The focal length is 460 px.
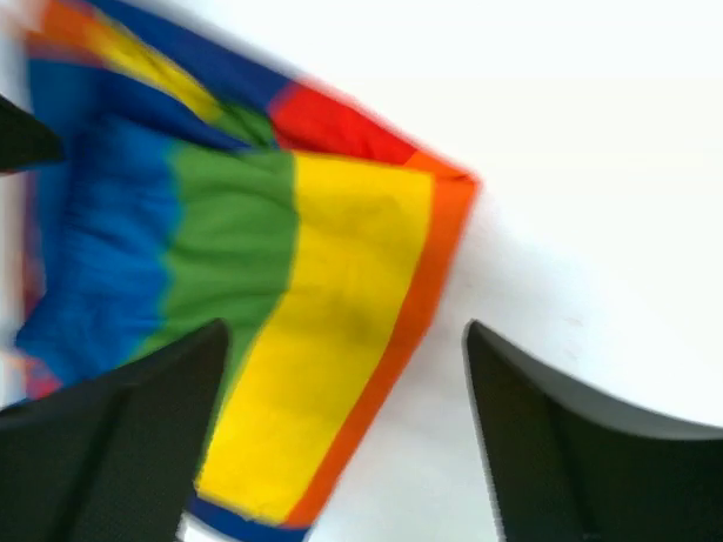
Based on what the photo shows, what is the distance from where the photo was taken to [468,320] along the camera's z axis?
29.0cm

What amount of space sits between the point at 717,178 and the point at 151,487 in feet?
0.971

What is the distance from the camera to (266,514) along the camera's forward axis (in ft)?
1.000

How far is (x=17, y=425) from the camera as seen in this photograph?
0.219 ft

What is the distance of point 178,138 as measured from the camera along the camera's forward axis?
0.272 meters

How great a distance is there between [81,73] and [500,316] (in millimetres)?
296

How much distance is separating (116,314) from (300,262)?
123 millimetres

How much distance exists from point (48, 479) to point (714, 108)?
308mm

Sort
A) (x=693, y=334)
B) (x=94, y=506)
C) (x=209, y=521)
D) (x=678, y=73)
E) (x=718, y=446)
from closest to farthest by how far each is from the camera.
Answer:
(x=718, y=446) → (x=94, y=506) → (x=678, y=73) → (x=693, y=334) → (x=209, y=521)

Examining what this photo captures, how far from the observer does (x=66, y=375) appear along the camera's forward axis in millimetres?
299

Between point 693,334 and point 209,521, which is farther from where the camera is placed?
point 209,521

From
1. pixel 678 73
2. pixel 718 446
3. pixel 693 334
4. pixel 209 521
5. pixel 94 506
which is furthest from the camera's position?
pixel 209 521

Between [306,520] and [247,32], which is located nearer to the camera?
[247,32]

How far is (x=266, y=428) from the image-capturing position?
11.32 inches

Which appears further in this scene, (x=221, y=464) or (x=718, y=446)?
(x=221, y=464)

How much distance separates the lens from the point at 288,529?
313 millimetres

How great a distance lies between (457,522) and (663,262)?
228 millimetres

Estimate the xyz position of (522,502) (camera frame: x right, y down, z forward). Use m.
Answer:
(0.035, 0.050, 0.097)

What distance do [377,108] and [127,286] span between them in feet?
0.611

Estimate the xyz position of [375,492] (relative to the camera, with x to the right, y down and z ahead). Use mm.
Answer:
(11, 164, 338)

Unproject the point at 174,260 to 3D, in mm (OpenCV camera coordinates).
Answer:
(-112, -6, 277)

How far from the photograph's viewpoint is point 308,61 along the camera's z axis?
26.6cm

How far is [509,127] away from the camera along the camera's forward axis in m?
0.257
